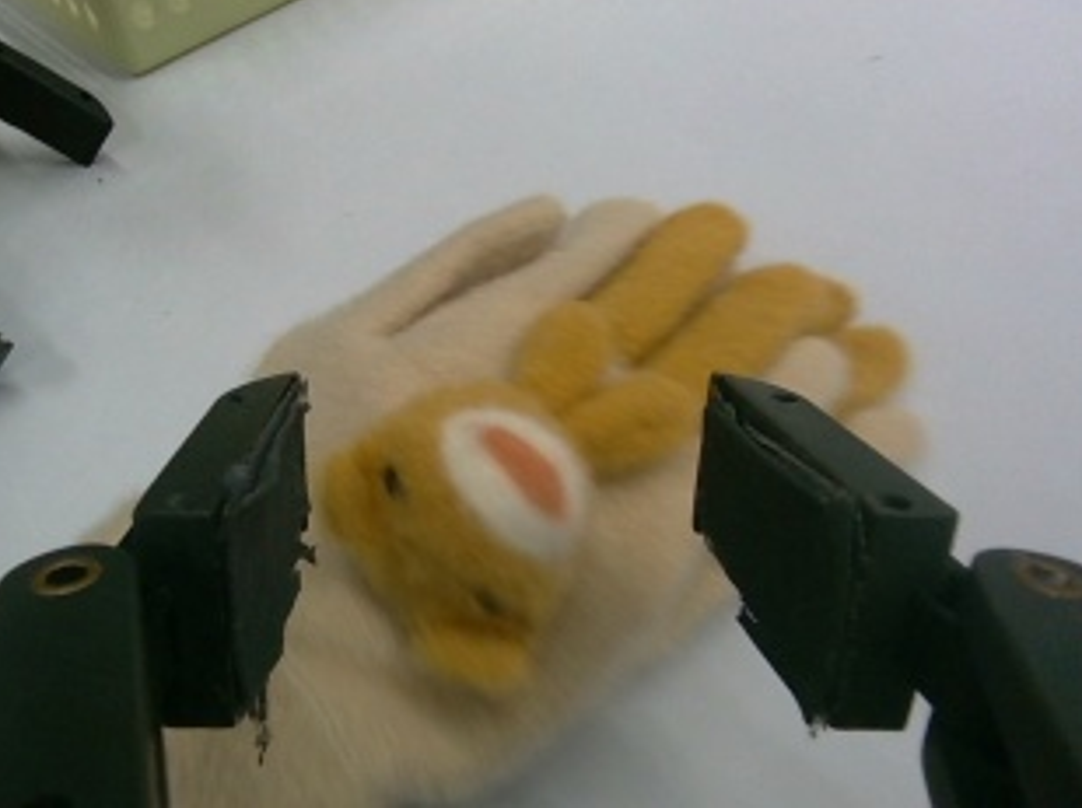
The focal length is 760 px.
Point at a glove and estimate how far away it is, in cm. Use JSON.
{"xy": [516, 571], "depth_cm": 13.2}
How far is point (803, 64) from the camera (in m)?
0.27
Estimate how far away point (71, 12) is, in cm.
28.6
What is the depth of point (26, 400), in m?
0.20
